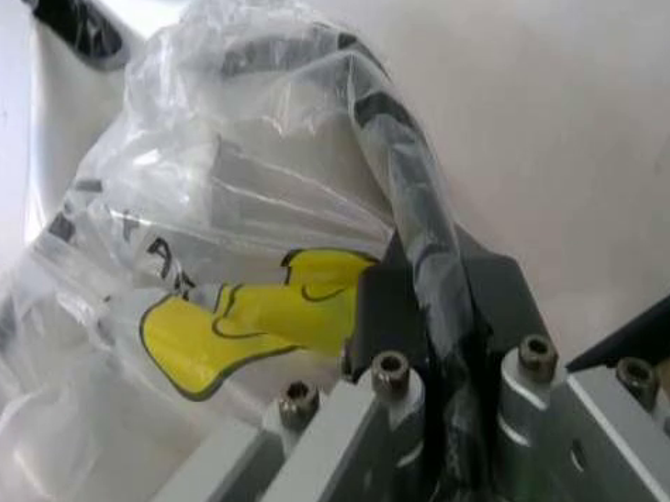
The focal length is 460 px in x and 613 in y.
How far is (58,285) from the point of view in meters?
0.185

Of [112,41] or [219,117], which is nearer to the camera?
[219,117]

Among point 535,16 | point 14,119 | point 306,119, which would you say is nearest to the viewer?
point 306,119

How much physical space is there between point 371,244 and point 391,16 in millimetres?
256

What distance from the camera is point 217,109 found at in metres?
0.161

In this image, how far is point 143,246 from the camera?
17.4cm

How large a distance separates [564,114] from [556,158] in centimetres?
2.9

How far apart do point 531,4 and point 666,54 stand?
0.112 m

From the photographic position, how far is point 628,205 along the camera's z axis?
382 mm

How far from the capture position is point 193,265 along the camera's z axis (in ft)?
0.540

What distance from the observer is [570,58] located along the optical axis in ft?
1.140

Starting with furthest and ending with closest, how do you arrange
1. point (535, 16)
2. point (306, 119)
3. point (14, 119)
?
point (14, 119) > point (535, 16) > point (306, 119)

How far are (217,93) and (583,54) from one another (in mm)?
310

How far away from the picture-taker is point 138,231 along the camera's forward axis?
0.175 meters

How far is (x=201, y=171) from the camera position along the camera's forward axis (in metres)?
0.164

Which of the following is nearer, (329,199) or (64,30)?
(329,199)

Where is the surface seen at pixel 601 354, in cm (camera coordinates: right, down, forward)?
(26.8, 7.8, 43.5)

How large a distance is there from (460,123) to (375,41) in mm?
88

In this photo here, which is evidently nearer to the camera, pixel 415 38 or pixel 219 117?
pixel 219 117

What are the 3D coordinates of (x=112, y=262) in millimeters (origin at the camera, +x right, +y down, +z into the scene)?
(-84, 3, 180)

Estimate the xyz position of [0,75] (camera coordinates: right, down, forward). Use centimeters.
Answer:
(-30.0, -11.9, 43.8)

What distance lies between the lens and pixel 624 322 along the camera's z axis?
0.425 metres

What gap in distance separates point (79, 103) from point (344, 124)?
0.356 m
